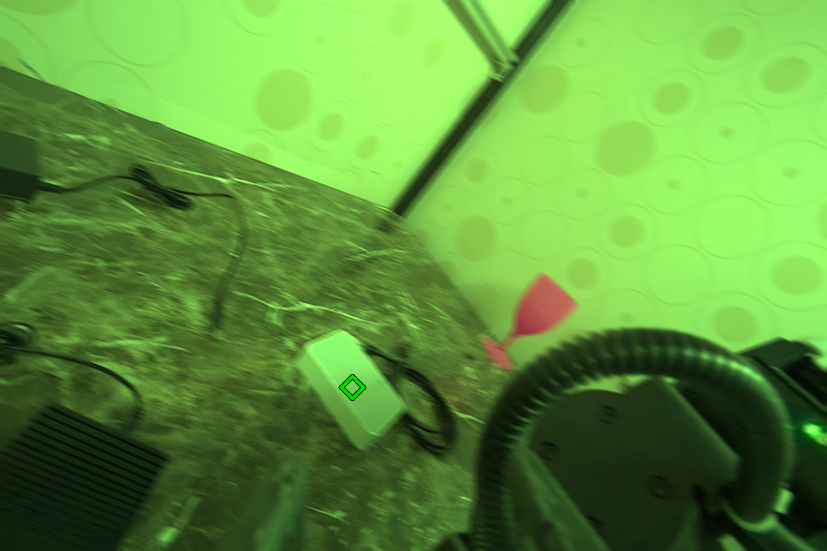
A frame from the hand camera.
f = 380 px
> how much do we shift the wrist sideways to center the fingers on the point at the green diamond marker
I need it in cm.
4.7 cm to the left.
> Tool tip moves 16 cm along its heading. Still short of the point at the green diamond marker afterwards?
Yes
